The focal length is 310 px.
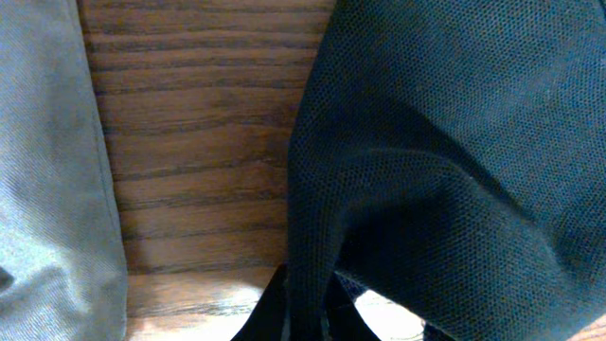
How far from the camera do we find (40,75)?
66 mm

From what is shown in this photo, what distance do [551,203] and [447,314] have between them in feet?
0.180

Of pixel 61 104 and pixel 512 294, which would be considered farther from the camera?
pixel 512 294

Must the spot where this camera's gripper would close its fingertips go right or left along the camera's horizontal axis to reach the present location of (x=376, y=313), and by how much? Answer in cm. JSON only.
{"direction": "right", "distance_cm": 2.6}

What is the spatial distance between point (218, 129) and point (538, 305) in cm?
11.2

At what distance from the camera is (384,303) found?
10.8 cm

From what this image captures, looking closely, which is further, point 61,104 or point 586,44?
point 586,44

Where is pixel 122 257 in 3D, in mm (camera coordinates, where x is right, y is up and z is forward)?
(-51, -24, 86)

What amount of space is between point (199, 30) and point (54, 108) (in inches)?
1.53

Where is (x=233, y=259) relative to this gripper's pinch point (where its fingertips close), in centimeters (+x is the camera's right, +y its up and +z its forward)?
(-2.2, 0.6, 0.1)

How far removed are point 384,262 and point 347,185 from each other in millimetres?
28

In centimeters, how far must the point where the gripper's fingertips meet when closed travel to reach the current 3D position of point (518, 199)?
7.7

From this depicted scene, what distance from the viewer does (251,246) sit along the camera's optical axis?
96 millimetres

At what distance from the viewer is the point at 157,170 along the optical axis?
0.286 feet

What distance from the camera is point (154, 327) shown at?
0.317ft

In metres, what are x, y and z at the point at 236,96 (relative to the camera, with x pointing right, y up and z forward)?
(-0.019, 0.021, 0.086)

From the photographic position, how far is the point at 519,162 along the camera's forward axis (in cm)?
10.0

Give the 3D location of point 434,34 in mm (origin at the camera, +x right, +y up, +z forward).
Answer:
(37, 39, 88)

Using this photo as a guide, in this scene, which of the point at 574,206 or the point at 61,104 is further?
the point at 574,206

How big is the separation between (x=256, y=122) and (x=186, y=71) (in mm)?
23

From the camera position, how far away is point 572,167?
0.103m

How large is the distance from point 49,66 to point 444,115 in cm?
10.2

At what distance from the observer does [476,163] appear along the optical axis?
3.84 inches

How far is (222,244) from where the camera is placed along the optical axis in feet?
0.312
